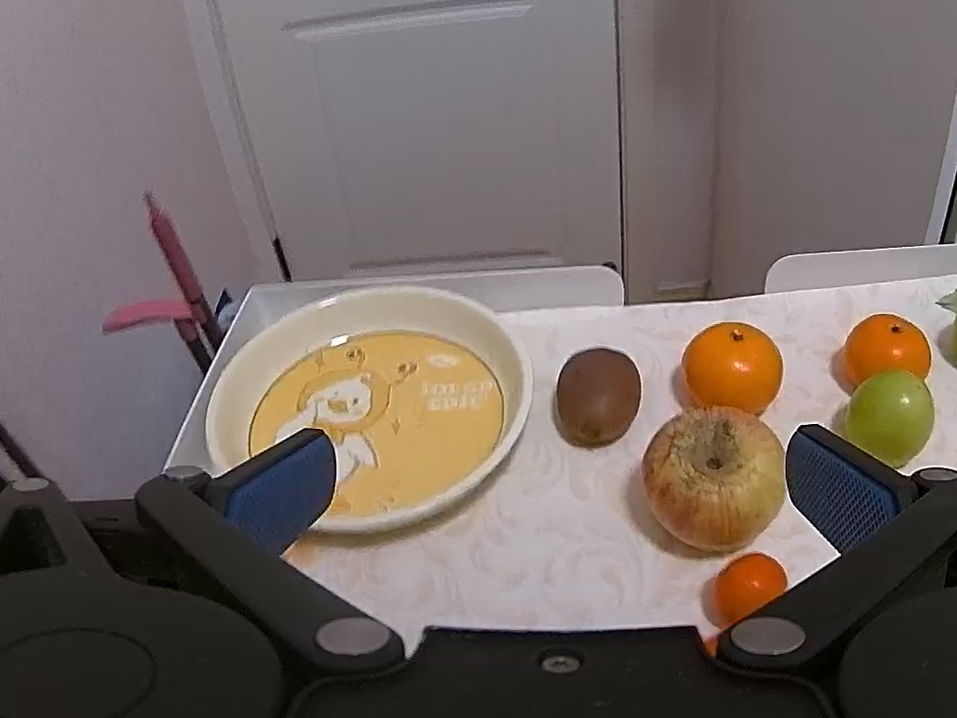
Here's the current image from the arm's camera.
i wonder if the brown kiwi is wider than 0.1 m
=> no
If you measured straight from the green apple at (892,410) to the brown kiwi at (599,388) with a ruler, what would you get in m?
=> 0.17 m
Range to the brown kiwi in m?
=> 0.41 m
